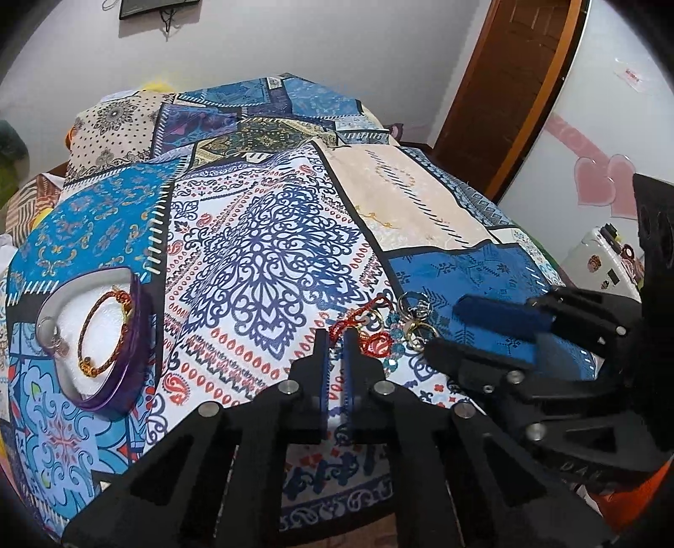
Of the tray at (x=139, y=337) and point (x=464, y=79), the one with the larger depth is point (x=464, y=79).
Measured from the camera, the closer of point (x=352, y=481) and the bed at (x=270, y=261) is point (x=352, y=481).
Comparing point (x=242, y=377) and point (x=374, y=381), the more distant object is point (x=242, y=377).
Point (x=437, y=382) and point (x=500, y=146) differ in depth, and the closer of them is point (x=437, y=382).
Point (x=496, y=267) appears at a camera distance of one hundred eighty-nine millimetres.
The real-world distance between the bed at (x=270, y=261) and point (x=374, y=381) is approximately ninety-three millimetres.
